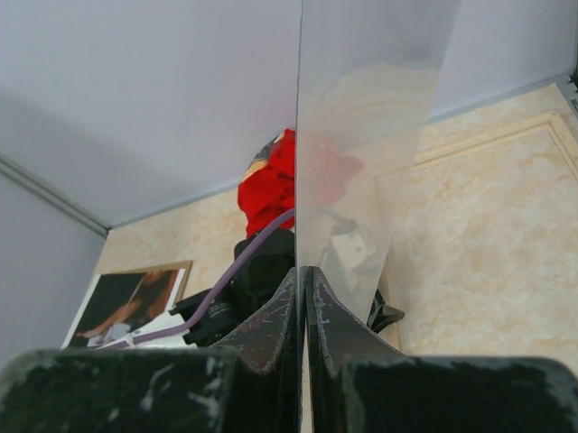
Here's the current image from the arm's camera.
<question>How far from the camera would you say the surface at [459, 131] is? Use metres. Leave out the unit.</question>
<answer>0.710</answer>
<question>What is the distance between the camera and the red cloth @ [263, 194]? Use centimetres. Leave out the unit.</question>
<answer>76.0</answer>
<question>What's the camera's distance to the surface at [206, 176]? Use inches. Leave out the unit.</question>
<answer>38.1</answer>
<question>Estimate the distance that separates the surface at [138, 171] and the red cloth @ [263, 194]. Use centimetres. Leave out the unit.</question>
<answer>38.2</answer>
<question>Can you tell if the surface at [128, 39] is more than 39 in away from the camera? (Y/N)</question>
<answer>N.</answer>
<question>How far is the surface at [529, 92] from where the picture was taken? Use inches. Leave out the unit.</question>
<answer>26.8</answer>
